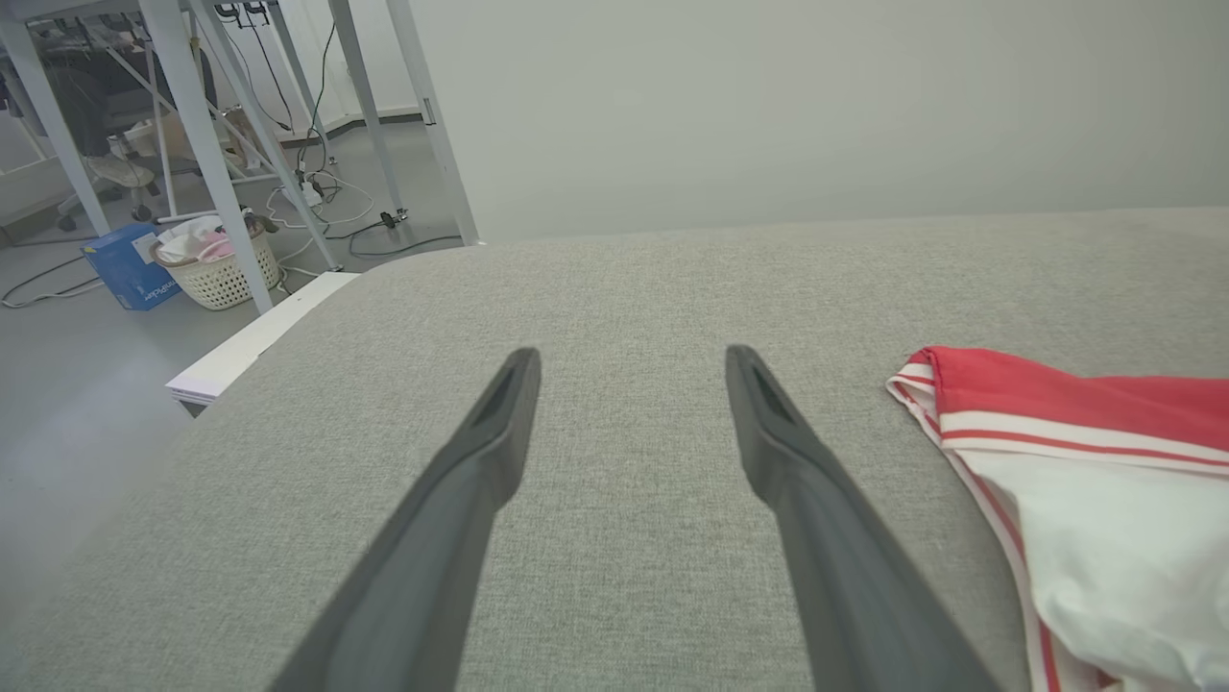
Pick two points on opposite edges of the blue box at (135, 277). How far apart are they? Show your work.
Physical span ≈ 22.5 cm
Endpoints: (115, 231), (149, 308)
Span in pixels = √((149 − 115)² + (308 − 231)²) = 84 px
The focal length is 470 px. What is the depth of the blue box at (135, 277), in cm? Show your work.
Distance from the camera = focal length × physical span / span in pixels = 470 × 22.5 / 84 = 125.9 cm
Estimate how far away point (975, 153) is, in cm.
56.0
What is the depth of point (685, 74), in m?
0.56
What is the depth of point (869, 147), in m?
0.58
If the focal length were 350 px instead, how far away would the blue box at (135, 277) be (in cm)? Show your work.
Distance from the camera = focal length × physical span / span in pixels = 350 × 22.5 / 84 = 93.8 cm
